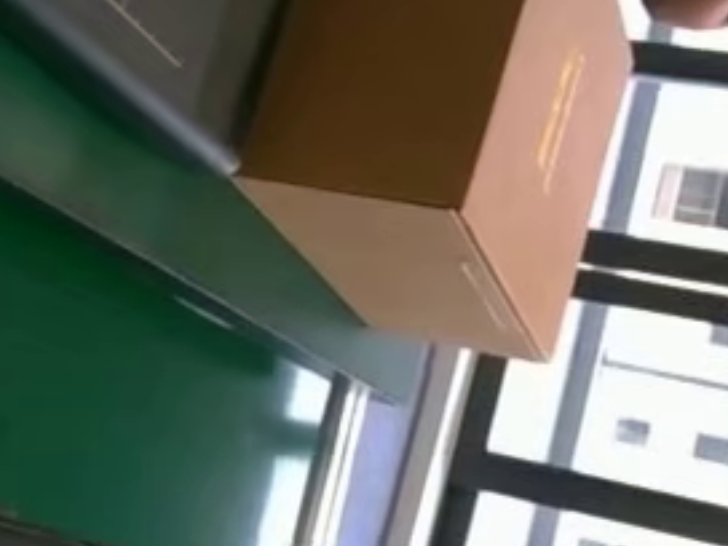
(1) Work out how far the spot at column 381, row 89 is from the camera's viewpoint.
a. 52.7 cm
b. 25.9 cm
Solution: a. 52.7 cm
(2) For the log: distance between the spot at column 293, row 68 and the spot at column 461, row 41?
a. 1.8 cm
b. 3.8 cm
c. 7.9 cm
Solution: c. 7.9 cm
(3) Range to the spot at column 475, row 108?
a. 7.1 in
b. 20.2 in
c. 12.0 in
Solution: b. 20.2 in
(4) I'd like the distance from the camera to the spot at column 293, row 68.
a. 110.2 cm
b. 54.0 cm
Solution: b. 54.0 cm
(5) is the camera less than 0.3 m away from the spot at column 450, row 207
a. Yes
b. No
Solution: b. No
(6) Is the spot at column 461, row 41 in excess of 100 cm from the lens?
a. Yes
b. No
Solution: b. No
